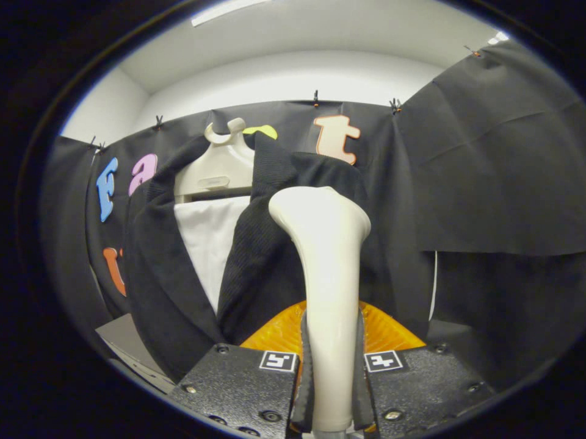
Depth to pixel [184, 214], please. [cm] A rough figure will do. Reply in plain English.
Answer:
In this image, the depth of pixel [184, 214] is roughly 23 cm.
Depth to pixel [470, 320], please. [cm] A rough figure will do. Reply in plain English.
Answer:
In this image, the depth of pixel [470, 320] is roughly 40 cm.
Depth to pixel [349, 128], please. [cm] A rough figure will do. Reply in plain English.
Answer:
In this image, the depth of pixel [349, 128] is roughly 76 cm.
